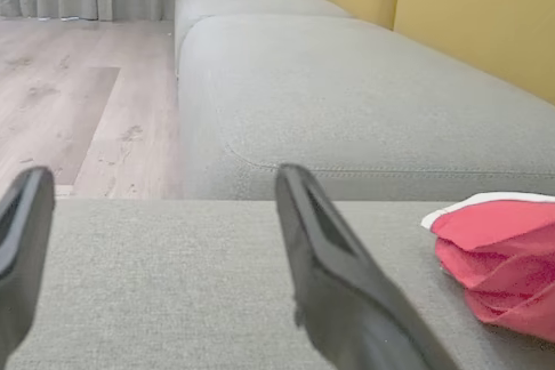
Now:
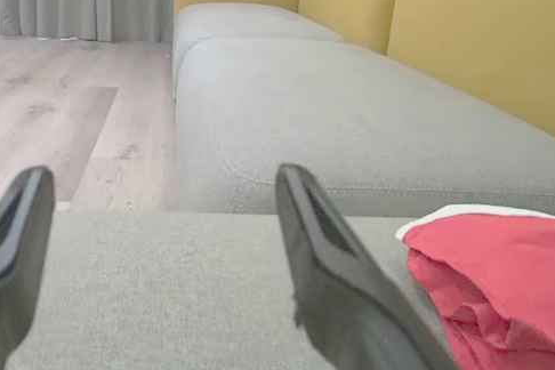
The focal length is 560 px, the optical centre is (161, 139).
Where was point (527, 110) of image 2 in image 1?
[539, 85]
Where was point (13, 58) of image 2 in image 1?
[13, 40]
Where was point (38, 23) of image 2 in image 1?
[37, 3]
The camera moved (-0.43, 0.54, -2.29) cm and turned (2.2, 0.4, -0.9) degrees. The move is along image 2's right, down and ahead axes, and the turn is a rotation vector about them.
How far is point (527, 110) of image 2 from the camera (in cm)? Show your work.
Same point in image 1: (539, 85)
Lens distortion: small
Without the rotation = (539, 85) rotated by (-2.2, -0.4, 0.9) degrees = (533, 113)
Disparity in x = 533 - 527 = 6 px, too small to triangulate
Estimated depth ≈ 99.6 cm
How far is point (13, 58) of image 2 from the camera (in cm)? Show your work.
Same point in image 1: (13, 40)
Lens distortion: small
Without the rotation = (13, 40) rotated by (-2.2, -0.4, 0.9) degrees = (11, 60)
Disparity in x = 11 - 13 = -2 px, too small to triangulate
Estimated depth ≈ 303.5 cm
